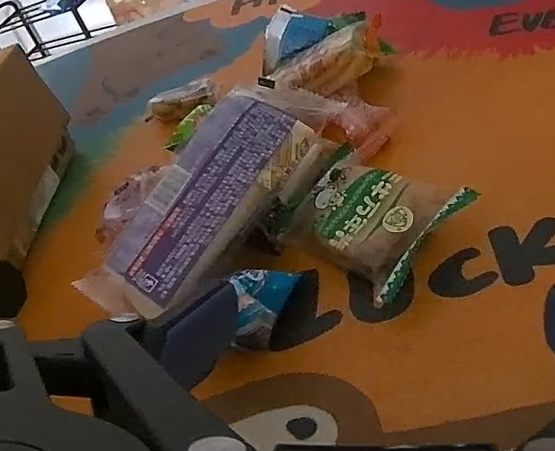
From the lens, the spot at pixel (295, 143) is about 26 cm away.
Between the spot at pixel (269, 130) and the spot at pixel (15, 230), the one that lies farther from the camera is the spot at pixel (15, 230).
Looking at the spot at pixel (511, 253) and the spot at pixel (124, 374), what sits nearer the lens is the spot at pixel (124, 374).
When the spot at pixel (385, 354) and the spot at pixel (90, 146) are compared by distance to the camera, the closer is the spot at pixel (385, 354).
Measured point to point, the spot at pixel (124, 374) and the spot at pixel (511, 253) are 19 cm apart.
